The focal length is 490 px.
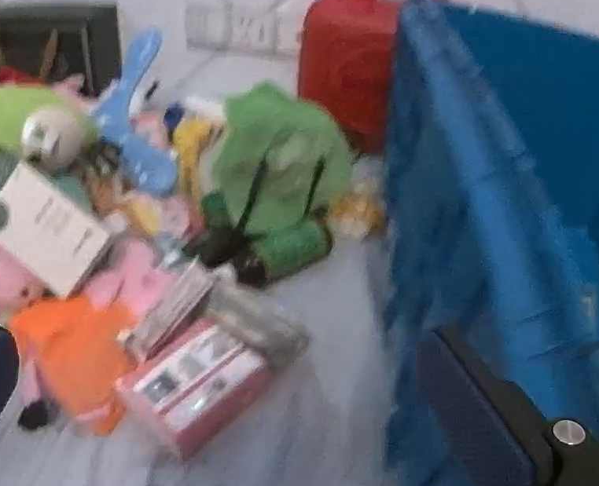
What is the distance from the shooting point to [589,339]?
15.5cm

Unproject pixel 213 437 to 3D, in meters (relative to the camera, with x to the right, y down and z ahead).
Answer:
(-0.071, 0.176, 0.407)

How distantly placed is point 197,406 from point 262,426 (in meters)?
0.076

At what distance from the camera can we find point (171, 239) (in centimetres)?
53.5

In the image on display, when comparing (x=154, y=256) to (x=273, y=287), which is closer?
(x=154, y=256)

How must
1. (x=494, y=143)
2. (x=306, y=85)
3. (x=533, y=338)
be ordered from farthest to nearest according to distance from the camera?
1. (x=306, y=85)
2. (x=494, y=143)
3. (x=533, y=338)

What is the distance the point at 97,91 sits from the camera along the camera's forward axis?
784 mm

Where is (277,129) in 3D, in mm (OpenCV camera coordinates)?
(-25, -130, 548)

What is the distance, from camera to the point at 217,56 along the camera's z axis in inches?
32.82

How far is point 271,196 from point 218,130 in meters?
0.239

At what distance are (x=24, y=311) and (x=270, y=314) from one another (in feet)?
0.742

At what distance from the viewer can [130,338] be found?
15.57 inches

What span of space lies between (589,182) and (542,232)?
543 millimetres

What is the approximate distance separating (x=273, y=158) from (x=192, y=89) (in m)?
0.425

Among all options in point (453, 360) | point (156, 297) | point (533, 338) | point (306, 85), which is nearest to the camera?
point (453, 360)

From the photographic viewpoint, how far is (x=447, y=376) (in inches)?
4.02

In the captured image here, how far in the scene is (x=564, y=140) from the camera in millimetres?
590

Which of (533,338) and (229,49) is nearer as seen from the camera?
(533,338)

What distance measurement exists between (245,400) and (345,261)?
22.4 centimetres

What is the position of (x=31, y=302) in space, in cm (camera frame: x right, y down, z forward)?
(-24.3, 6.1, 39.6)

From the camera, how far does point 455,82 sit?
313 mm

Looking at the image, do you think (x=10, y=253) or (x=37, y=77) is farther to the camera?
(x=37, y=77)

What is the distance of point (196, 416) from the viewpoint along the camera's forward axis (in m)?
0.371
